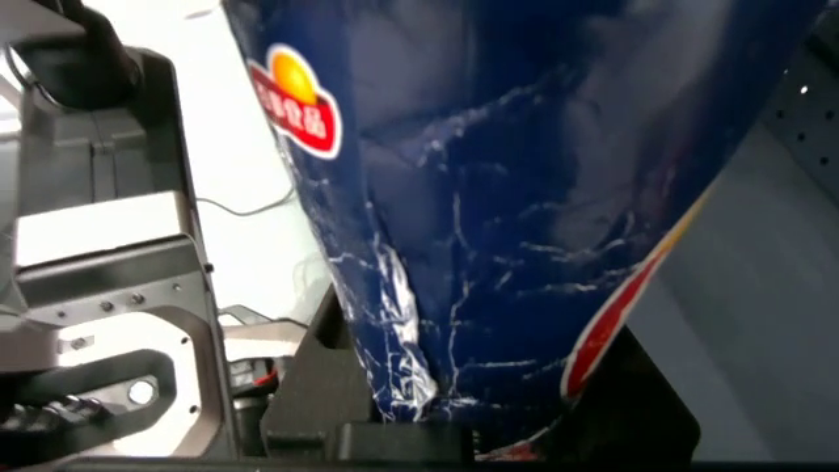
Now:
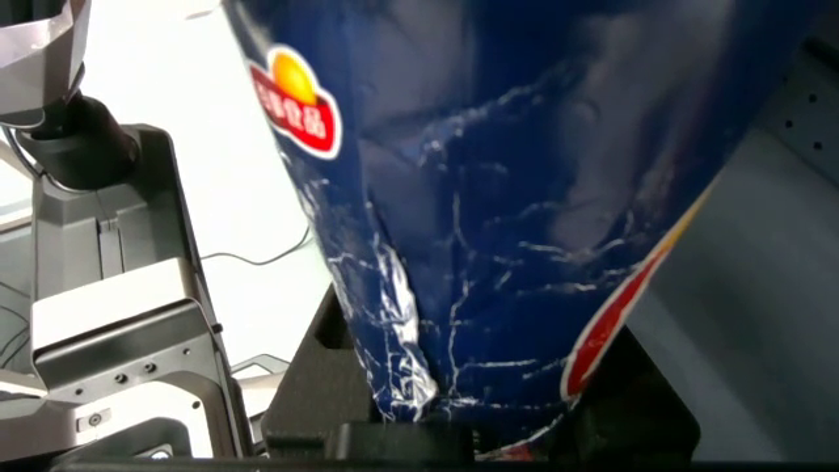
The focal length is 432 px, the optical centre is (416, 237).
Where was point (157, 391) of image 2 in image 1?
[145, 322]
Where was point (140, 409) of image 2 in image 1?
[126, 339]
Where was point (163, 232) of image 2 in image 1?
[160, 164]
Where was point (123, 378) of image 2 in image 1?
[109, 306]
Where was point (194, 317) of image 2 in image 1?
[187, 254]
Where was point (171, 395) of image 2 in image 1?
[159, 328]
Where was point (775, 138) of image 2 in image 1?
[786, 147]
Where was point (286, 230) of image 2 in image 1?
[270, 185]
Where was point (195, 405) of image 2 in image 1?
[184, 341]
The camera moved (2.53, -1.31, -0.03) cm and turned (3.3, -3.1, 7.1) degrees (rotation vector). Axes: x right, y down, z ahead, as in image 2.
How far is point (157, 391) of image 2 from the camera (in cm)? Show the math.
In image 1: (145, 322)
Lens distortion: small
Corrected for the turn = (145, 322) rotated by (-3.3, 3.1, -7.1) degrees = (186, 376)
Parallax in x = 186 - 157 = 29 px
Pixels from centre = 186 - 416 = -230 px
Depth = (focal length * move right - pixels from centre * move ahead) / parallax = (432 * 2.53 - (-230) * (-0.03)) / 29 = (1092.96 - 6.9) / 29 = 1086.06 / 29 = 37.5 cm
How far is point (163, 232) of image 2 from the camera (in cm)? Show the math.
In image 1: (160, 164)
Lens distortion: small
Corrected for the turn = (160, 164) rotated by (-3.3, 3.1, -7.1) degrees = (187, 221)
Parallax in x = 187 - 163 = 24 px
Pixels from centre = 187 - 416 = -229 px
Depth = (focal length * move right - pixels from centre * move ahead) / parallax = (432 * 2.53 - (-229) * (-0.03)) / 24 = (1092.96 - 6.87) / 24 = 1086.09 / 24 = 45.3 cm
